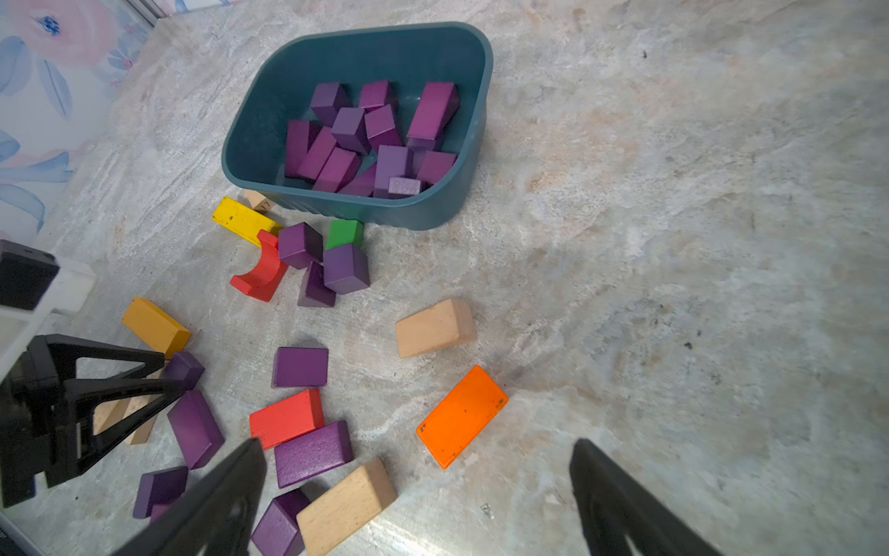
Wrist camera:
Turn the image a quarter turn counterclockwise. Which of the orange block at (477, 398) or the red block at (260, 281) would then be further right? the orange block
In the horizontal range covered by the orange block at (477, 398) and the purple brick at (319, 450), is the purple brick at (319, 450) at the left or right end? left
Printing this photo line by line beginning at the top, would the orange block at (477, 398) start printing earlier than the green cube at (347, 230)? no
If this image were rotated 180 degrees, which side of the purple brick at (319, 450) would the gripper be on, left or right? left
